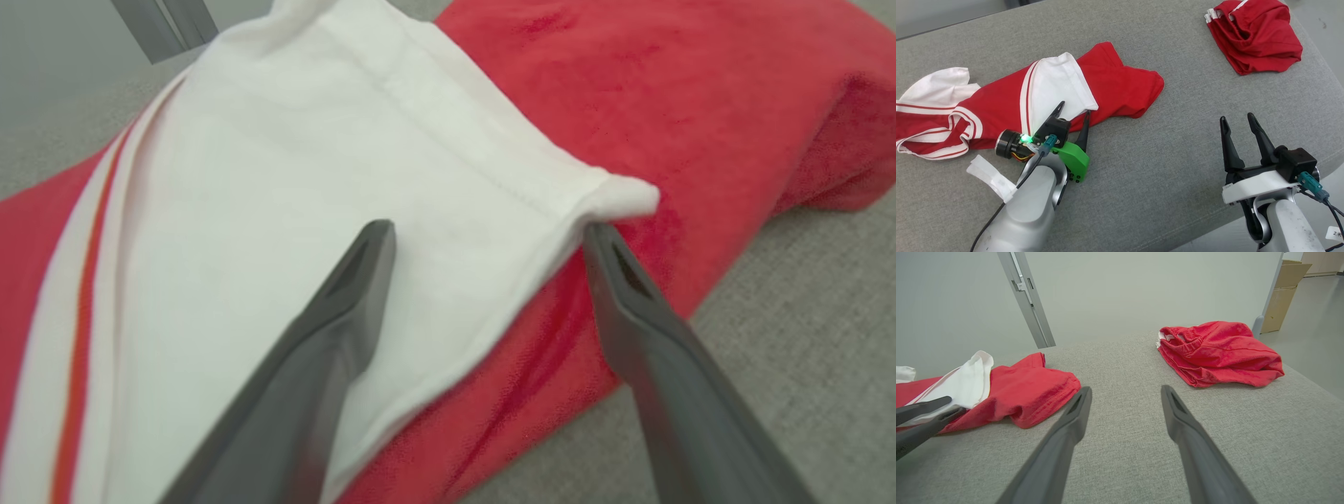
Q1. Which would the camera see as farther away: the spot at pixel (70, 91) or the spot at pixel (627, 38)?
A1. spot at pixel (70, 91)

Q2. Please estimate how far the spot at pixel (627, 38) lies from the white panel near (322, 169). Measure in cm.
A2. 9.2

Q3. How far back from the lens is the spot at pixel (784, 416)? Measure in cm.
A3. 9.4

Q4. Is the spot at pixel (781, 231) at a shallower depth than the spot at pixel (423, 283)? Return a boolean.
A4. false

Q5. Estimate the distance from the camera to the white panel near (322, 169). Measure in cm.
A5. 11.5

Q6. Please report the distance between the lens and the spot at pixel (556, 143). Measure in cm.
A6. 11.9

